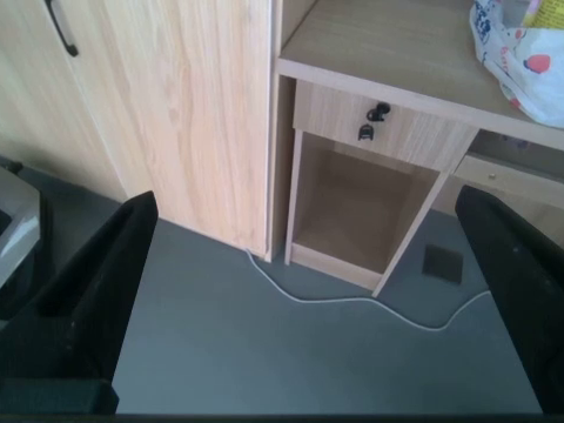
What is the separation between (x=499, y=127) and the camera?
1.818 ft

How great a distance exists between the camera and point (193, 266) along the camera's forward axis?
1.131 m

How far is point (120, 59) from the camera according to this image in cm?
70.6

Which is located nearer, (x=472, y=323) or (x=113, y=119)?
(x=113, y=119)

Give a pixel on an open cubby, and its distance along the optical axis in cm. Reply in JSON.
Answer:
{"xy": [356, 217], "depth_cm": 110.4}

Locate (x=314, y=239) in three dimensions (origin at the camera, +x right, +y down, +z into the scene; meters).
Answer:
(0.086, 0.077, 1.062)

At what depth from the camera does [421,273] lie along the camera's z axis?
1.150m

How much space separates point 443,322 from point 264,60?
0.853 metres

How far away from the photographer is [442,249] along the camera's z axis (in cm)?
119.1

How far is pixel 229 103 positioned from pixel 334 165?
0.564 metres

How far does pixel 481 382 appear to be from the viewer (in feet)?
3.257

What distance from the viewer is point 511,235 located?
4.13 inches

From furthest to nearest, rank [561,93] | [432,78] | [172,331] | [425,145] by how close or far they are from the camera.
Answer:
[172,331] → [425,145] → [432,78] → [561,93]

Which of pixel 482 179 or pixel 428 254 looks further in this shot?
pixel 428 254

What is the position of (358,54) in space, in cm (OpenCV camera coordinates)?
(11.8, -24.1, 60.7)

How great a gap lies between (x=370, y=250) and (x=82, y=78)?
31.19 inches

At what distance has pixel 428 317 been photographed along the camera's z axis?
107.7 cm

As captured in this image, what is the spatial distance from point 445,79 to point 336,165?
0.624 metres
